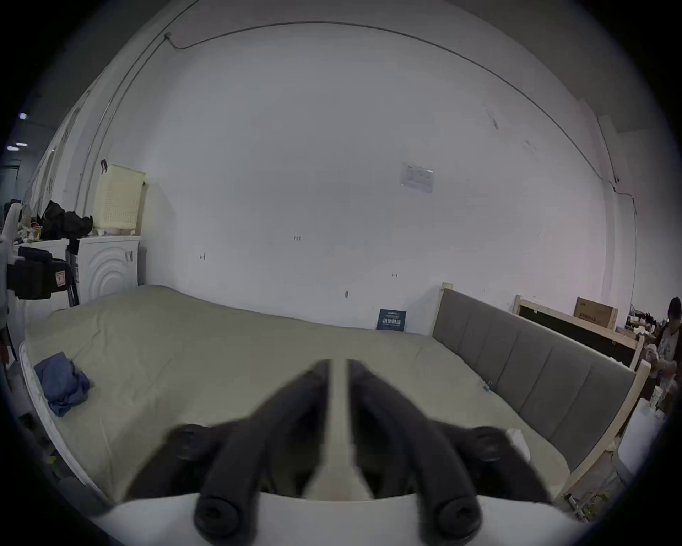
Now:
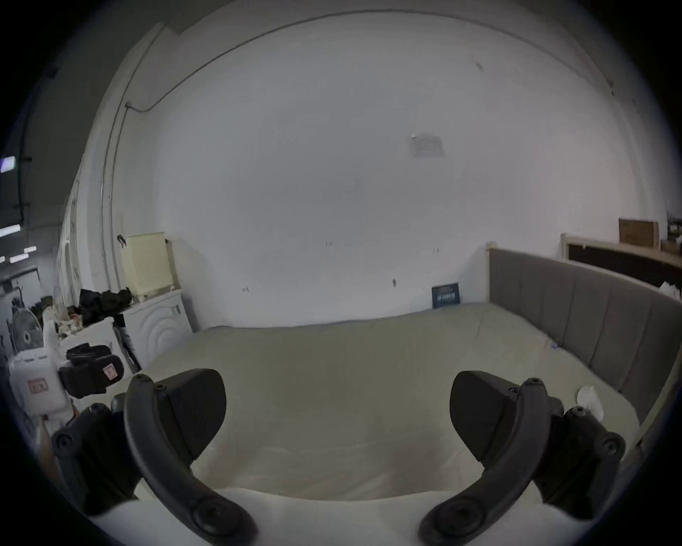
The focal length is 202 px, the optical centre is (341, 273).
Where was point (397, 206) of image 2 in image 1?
[371, 224]
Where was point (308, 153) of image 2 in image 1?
[308, 148]
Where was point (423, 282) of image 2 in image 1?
[373, 302]
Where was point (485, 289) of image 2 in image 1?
[430, 324]
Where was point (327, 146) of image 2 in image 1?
[328, 148]
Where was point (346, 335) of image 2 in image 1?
[287, 330]
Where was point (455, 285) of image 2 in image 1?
[403, 313]
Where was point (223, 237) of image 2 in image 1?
[198, 199]
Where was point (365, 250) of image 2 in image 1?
[329, 255]
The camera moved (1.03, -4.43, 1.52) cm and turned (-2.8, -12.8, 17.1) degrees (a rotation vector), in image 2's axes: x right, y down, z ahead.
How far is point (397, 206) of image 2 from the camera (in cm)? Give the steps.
Same point in image 1: (371, 224)
Lens distortion: small
With the camera's turn undone = (371, 224) rotated by (2.8, 12.8, -17.1) degrees = (401, 197)
Shift in y = 197 - 206 = -9 px, too small to triangulate
Estimated depth ~ 108.5 cm
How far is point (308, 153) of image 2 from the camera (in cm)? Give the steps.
Same point in image 1: (308, 148)
Lens distortion: too large to triangulate
Estimated depth ~ 109.3 cm
